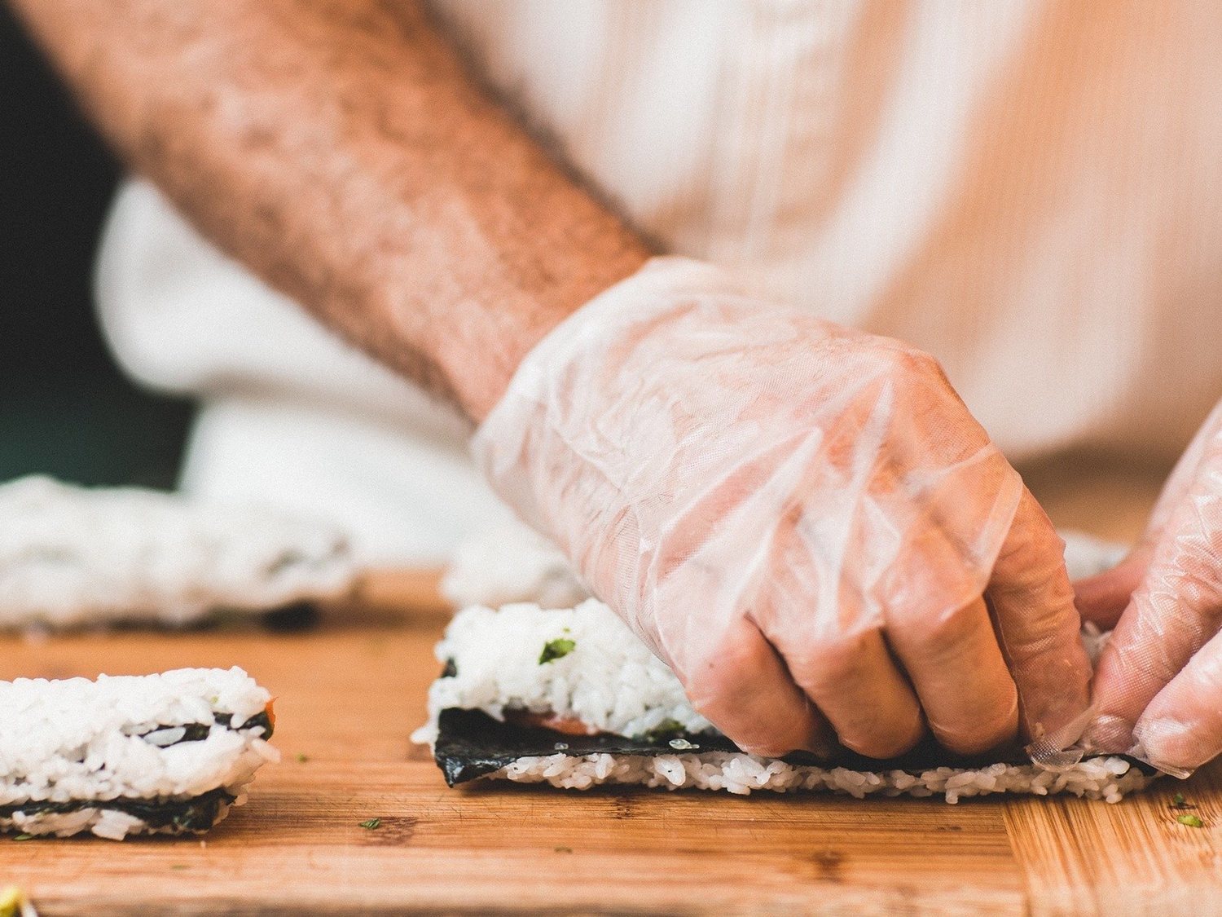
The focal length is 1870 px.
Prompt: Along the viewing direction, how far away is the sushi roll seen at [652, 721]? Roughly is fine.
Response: 0.45 m

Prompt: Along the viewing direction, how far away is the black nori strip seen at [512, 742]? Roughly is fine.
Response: 0.45 m

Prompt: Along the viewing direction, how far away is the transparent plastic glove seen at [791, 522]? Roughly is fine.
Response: 0.41 m

